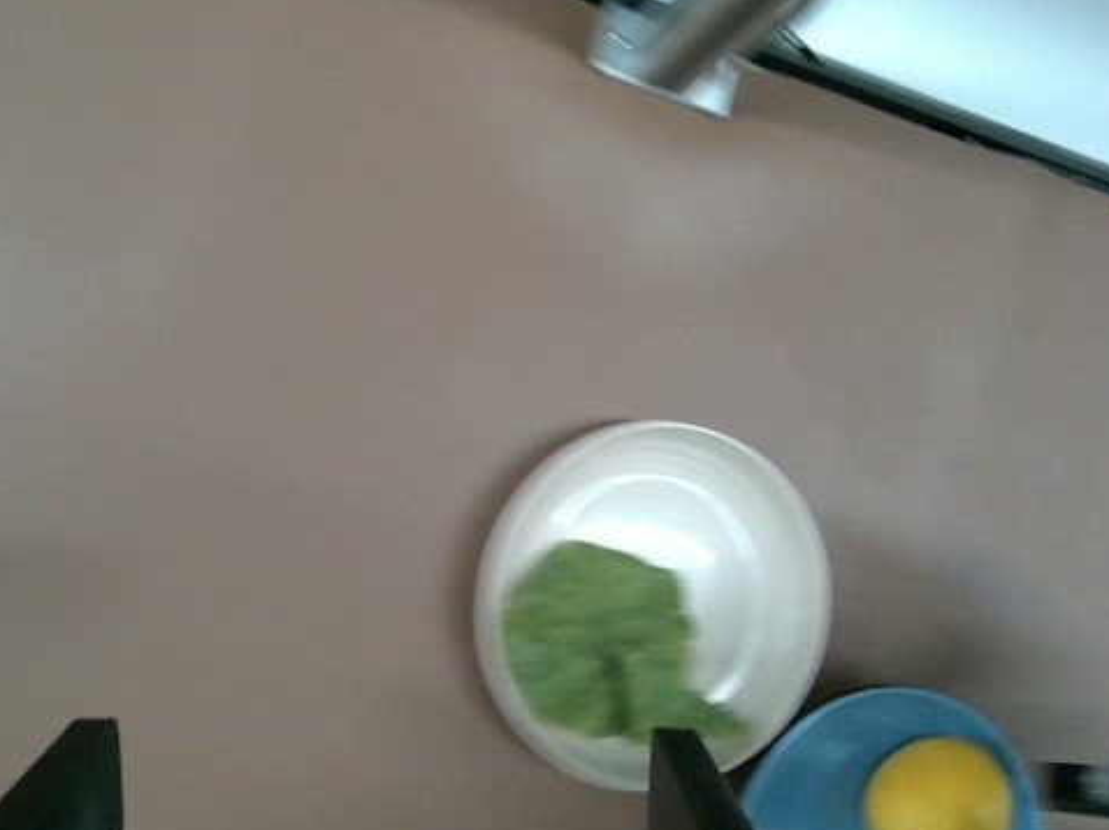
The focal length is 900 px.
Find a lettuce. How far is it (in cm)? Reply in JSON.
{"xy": [604, 641], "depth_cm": 48.0}
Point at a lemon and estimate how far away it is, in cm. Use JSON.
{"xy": [945, 805], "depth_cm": 46.0}
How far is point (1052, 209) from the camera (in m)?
0.567
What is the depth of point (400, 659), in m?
0.476
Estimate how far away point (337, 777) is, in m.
0.467
